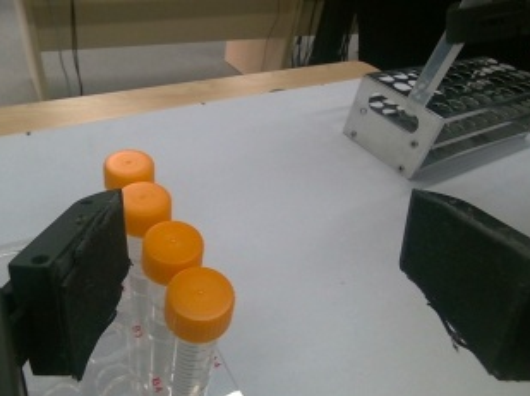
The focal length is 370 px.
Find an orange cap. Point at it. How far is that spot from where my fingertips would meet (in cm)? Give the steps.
Where the fingertips would meet: at (258, 212), depth ≈ 11.2 cm
Orange cap: at (199, 290), depth ≈ 11.1 cm
Ahead = object depth − fingertip depth = 11.1 − 11.2 = -0.1 cm
Right of the fingertips ≈ -1.8 cm
Down from the fingertips ≈ 2.3 cm
Total distance = √(ahead² + right² + down²) = √((-0.1)² + (-1.8)² + 2.3²) = 2.9 cm
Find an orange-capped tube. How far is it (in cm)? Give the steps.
Position in the image: (129, 167)
Edges: (104, 172), (153, 162)
Span in pixels = √((153 − 104)² + (172 − 162)²) = 50 px
True span ≈ 2.0 cm
Depth = focal length × true span ÷ span in pixels = 370 × 2.0 ÷ 50 = 14.8 cm
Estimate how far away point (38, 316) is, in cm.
6.4
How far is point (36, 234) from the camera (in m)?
0.28
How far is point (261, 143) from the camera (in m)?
0.41
